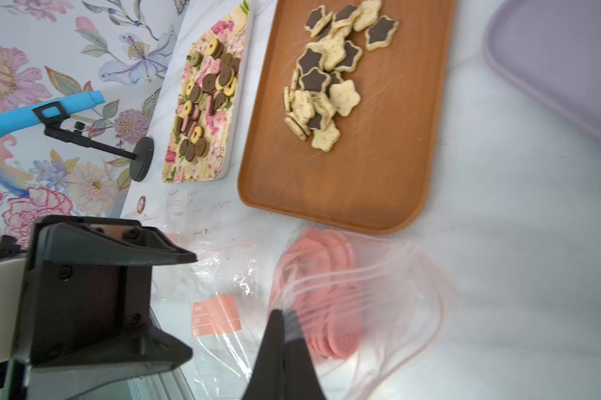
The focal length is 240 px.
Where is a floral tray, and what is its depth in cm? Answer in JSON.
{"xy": [190, 168], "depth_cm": 43.7}
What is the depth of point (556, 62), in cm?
14.5
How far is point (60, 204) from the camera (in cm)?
61.4
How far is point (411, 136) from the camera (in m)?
0.193
